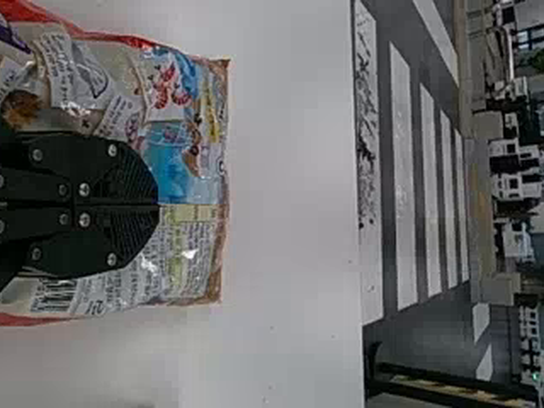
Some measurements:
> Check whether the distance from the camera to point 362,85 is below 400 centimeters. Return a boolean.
True
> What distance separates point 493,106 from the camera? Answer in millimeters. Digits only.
6263
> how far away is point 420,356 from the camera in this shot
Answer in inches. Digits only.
130.1
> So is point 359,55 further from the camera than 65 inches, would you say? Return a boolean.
True
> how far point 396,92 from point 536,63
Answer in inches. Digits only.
470.8
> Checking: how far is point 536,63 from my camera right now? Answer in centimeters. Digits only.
1179.9
